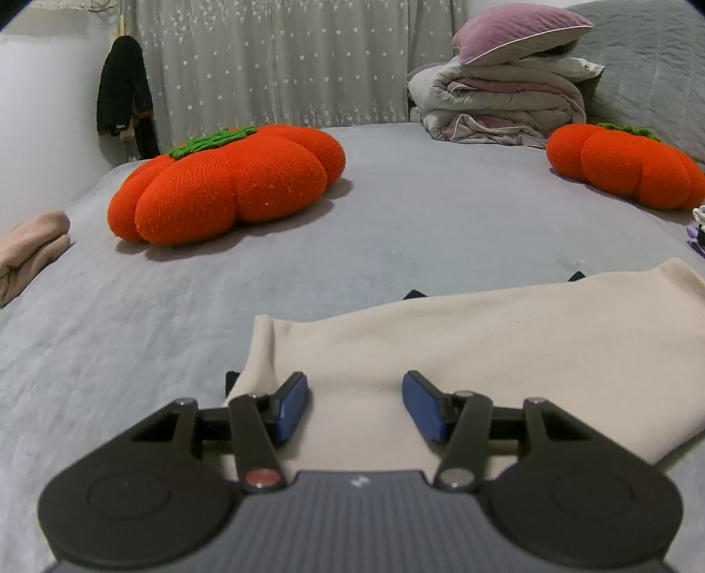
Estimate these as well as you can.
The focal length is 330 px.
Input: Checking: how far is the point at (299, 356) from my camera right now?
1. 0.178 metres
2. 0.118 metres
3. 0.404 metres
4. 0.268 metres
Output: 1.
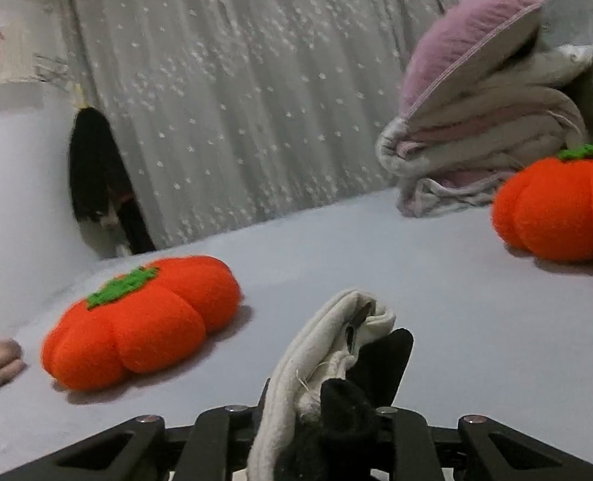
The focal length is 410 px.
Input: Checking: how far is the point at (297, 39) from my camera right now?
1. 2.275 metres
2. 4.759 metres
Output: 1.
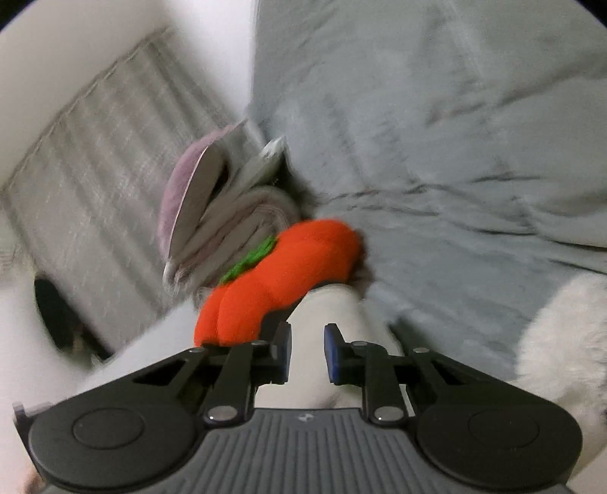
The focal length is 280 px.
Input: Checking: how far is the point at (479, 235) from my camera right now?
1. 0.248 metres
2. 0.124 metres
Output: 1.
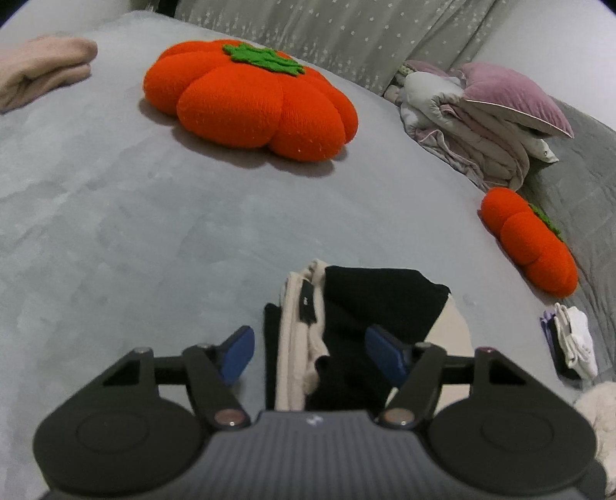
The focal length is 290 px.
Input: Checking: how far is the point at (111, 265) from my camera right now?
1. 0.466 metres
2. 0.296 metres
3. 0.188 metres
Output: 3.
